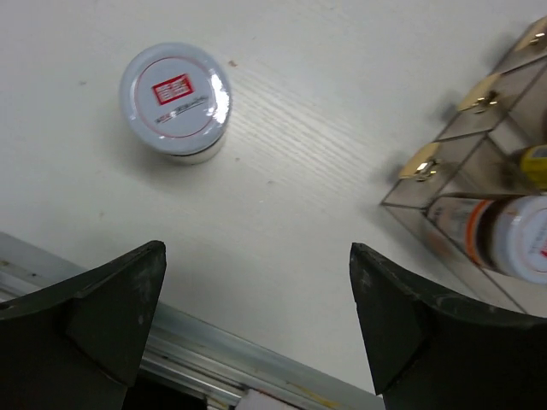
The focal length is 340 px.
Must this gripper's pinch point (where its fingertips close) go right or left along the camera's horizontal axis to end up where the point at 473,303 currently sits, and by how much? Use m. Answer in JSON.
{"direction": "right", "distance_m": 0.053}

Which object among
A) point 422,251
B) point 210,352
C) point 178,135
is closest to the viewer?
point 178,135

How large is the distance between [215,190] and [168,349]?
5.71 inches

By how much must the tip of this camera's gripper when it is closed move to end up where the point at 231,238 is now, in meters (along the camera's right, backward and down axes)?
(-0.025, -0.140, 0.009)

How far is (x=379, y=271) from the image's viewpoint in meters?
0.10

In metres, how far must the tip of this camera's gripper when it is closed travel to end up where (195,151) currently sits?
0.07

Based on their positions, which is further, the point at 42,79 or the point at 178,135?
the point at 42,79

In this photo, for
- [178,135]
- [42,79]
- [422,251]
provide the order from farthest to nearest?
[422,251] → [42,79] → [178,135]

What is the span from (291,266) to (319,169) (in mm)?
90

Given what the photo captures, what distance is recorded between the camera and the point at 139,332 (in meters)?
0.12

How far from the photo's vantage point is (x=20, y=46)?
0.25 meters

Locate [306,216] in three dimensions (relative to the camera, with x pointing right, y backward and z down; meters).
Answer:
(0.035, -0.299, 0.007)

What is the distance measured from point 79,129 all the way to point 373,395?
358 mm

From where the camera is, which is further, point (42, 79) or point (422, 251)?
point (422, 251)

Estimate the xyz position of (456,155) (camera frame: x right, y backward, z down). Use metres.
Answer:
(0.146, -0.257, -0.040)

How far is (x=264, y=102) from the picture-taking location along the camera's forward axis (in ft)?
0.94

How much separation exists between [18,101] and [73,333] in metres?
0.25

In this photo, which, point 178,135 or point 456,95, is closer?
point 178,135

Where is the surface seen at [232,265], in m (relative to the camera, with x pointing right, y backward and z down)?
(-0.030, -0.291, 0.049)

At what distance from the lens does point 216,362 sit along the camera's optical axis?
0.30 m

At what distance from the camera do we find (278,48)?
0.28 m

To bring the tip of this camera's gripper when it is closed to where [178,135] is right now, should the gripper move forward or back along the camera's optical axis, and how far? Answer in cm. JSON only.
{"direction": "forward", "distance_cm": 3.7}

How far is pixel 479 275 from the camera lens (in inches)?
13.10

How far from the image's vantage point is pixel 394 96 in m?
0.30

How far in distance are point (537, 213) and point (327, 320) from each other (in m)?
0.18

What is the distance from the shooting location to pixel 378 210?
1.017ft

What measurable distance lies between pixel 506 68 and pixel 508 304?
23.0 cm
